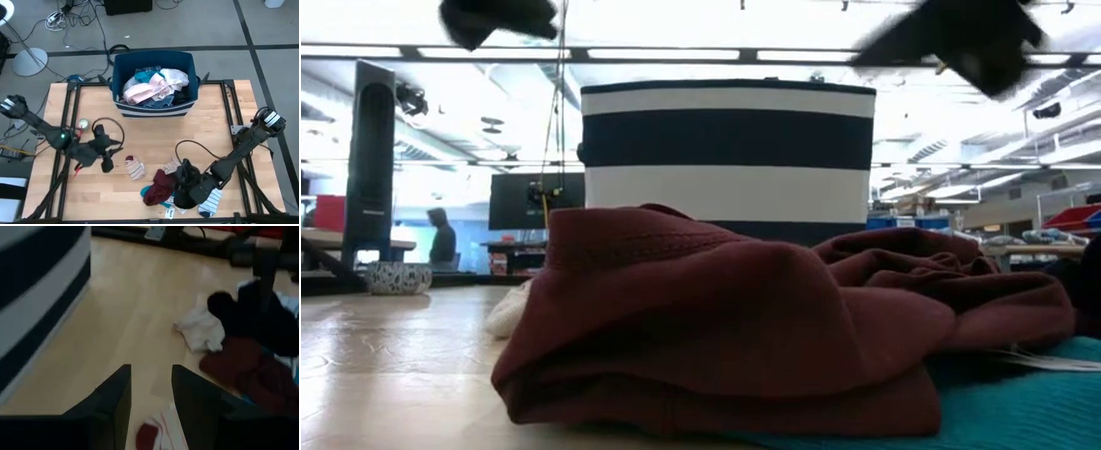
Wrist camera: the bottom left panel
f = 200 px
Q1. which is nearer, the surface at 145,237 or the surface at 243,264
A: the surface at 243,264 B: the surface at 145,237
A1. A

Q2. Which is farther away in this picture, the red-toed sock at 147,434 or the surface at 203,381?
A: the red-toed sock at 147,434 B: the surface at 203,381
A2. A

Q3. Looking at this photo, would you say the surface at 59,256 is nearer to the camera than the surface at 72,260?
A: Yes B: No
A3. A

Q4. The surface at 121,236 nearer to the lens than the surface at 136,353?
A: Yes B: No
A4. B

